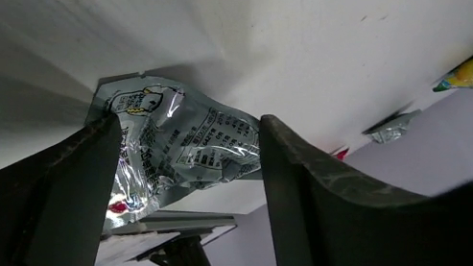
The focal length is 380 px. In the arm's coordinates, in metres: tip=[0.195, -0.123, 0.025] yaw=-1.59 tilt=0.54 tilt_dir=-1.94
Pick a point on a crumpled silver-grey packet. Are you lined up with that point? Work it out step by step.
Crumpled silver-grey packet: pixel (189, 136)
Where the gripper would land: (185, 118)
Error right in the image ≈ -0.001 m
Error up in the image ≈ -0.008 m
Image right, in the arm's axes = (cos(yaw), sin(yaw)) = (cos(-1.59), sin(-1.59)) = (-0.019, -1.000)
Image up, in the arm's axes = (-sin(yaw), cos(yaw)) = (1.000, -0.019)
Move = error right × image right + error up × image up = -0.001 × (-0.019, -1.000) + (-0.008) × (1.000, -0.019) = (-0.008, 0.001) m
Goal = tip + move = (0.195, -0.123) + (-0.008, 0.001) = (0.187, -0.122) m
Length of the move = √((-0.008)² + 0.001²) = 0.008 m
Lined up (within 0.02 m)? 0.008 < 0.02, so yes
